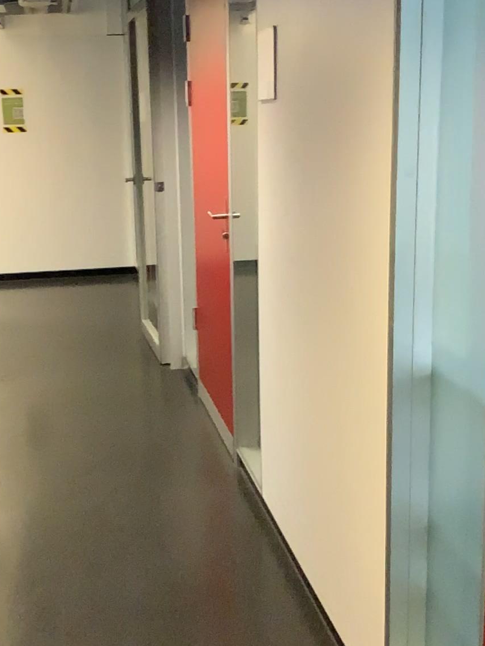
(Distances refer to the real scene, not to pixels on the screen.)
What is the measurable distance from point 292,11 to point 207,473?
1964 millimetres

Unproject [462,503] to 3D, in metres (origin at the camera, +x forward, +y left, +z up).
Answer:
(2.00, -0.48, -0.39)

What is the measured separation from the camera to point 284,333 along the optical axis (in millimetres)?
3223

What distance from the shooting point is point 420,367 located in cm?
197

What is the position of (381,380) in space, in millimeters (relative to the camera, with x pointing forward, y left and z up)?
(2000, -304, -125)

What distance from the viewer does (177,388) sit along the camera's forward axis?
487 cm

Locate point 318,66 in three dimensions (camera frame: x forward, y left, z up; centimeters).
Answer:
(233, -19, 66)

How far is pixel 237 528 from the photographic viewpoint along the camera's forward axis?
323cm

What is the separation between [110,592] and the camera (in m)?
2.81

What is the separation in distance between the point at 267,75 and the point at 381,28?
1312 mm

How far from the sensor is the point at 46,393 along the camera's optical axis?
478 centimetres

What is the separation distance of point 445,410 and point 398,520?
0.88 ft

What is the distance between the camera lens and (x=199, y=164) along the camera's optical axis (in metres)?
4.46

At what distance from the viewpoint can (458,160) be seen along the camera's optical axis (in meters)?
1.89

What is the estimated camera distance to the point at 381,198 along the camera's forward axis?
192 cm
